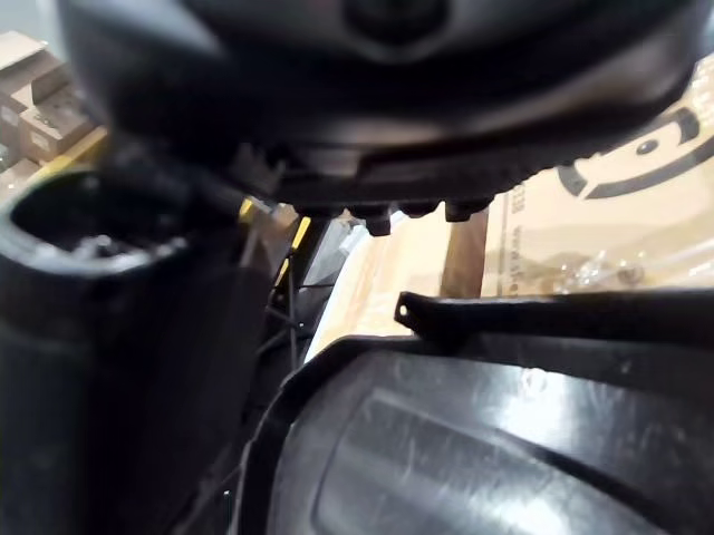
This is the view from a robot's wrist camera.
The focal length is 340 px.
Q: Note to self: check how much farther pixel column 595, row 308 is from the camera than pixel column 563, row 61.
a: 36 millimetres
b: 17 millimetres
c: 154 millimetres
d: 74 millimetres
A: a
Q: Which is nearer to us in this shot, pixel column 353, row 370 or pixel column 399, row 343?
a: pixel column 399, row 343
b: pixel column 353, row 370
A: a
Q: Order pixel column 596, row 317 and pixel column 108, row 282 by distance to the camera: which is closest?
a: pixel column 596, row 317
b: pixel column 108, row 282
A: b
